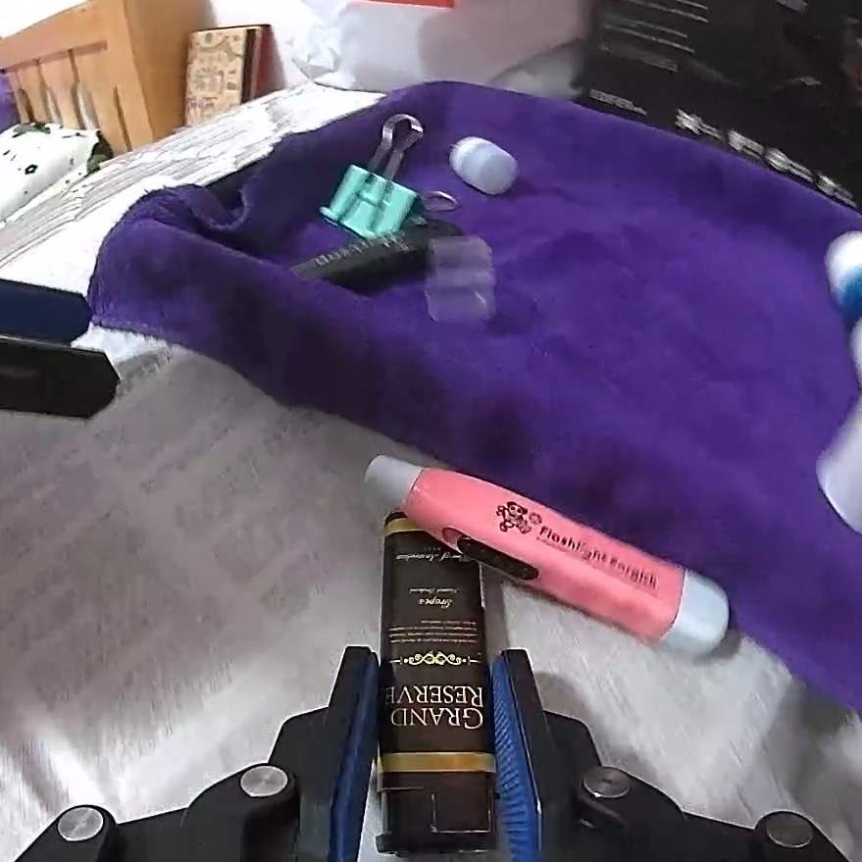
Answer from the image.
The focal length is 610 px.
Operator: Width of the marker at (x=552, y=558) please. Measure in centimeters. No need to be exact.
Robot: Somewhere near 2 cm.
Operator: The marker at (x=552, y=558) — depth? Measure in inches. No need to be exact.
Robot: The camera is 5 in from the marker at (x=552, y=558).
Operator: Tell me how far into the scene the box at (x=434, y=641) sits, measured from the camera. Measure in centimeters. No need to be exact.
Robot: The depth is 12 cm.
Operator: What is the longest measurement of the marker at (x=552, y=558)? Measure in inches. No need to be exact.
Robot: 4 in end to end.
